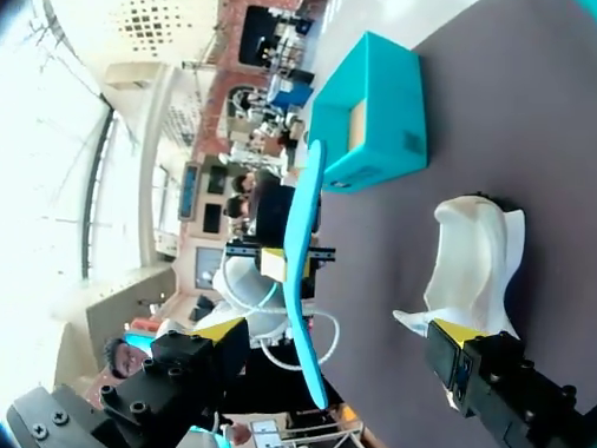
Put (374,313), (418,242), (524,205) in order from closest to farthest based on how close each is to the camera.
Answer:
(524,205)
(418,242)
(374,313)

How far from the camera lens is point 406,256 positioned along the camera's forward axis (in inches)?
17.89

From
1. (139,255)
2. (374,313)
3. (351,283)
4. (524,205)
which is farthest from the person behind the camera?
(139,255)

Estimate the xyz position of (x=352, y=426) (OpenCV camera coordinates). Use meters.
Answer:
(0.427, 1.956, 1.772)

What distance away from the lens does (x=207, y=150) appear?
21.098ft

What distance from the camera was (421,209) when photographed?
0.423 m

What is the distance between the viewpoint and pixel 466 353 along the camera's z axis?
0.204 ft

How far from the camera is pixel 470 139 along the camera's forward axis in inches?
12.23

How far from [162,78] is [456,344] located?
7656mm

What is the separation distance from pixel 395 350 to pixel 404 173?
37.4 centimetres

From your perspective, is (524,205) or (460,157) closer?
(524,205)

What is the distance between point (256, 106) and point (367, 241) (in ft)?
16.209

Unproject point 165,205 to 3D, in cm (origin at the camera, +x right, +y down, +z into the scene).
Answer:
(-405.7, -56.8, 676.9)

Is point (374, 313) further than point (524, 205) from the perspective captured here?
Yes

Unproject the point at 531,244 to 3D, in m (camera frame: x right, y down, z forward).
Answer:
(0.279, 0.023, 0.201)

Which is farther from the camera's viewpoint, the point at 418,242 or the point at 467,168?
the point at 418,242

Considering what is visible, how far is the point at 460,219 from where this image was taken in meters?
0.222

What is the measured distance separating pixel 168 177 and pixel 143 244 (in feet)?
6.982

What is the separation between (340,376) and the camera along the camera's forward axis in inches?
26.18

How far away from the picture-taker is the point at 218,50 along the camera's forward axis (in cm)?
483.8

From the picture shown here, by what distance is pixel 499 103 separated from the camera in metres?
0.247

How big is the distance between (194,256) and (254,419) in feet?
16.961

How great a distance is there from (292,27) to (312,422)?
25.390ft
